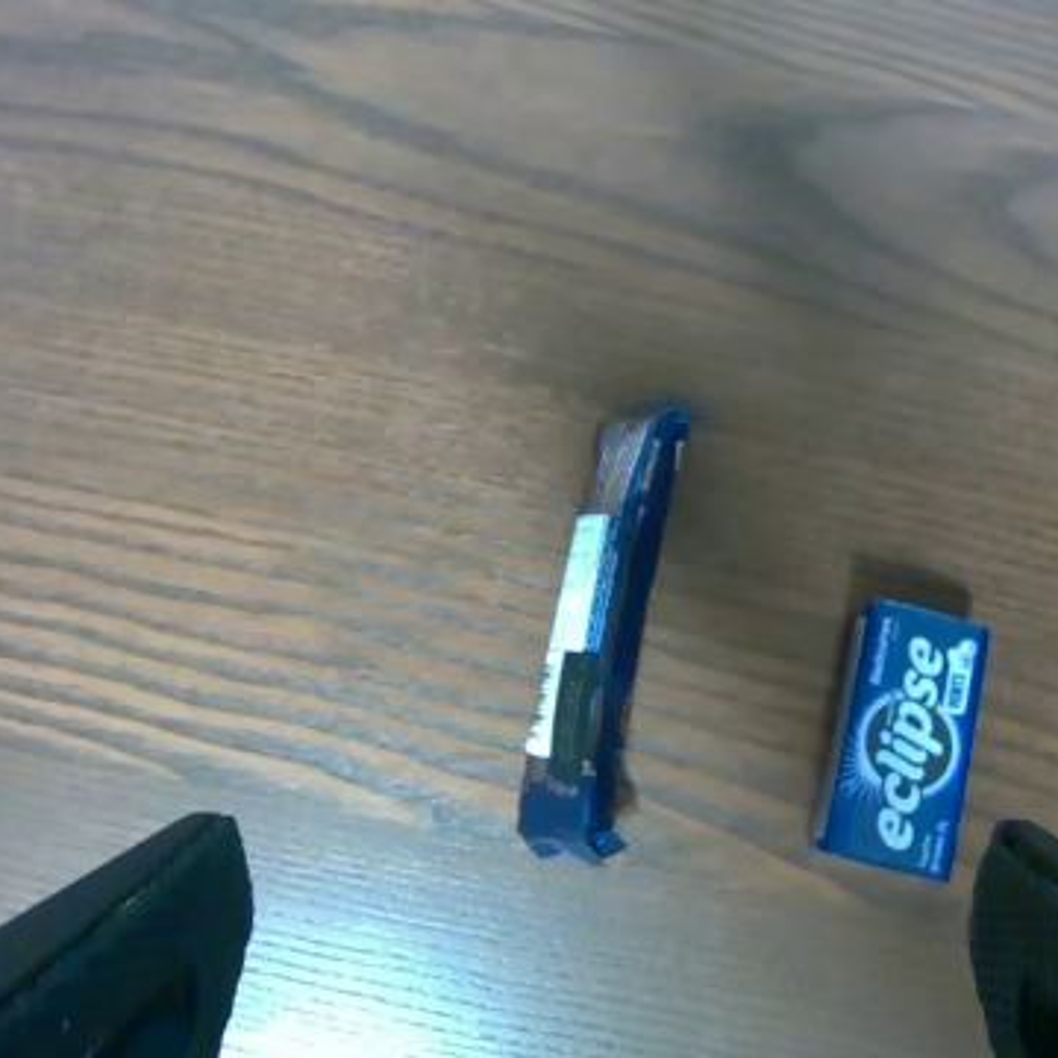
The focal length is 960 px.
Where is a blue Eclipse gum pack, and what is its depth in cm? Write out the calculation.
Pixel: (921, 650)
Opposite edges: (880, 865), (930, 612)
Span in pixels = √((930 − 880)² + (865 − 612)²) = 258 px
True span ≈ 7.6 cm
Distance from the camera = focal length × true span / span in pixels = 960 × 7.6 / 258 = 28.3 cm
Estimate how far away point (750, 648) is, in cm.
30.6
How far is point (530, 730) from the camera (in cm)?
29.6
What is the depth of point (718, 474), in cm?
31.9
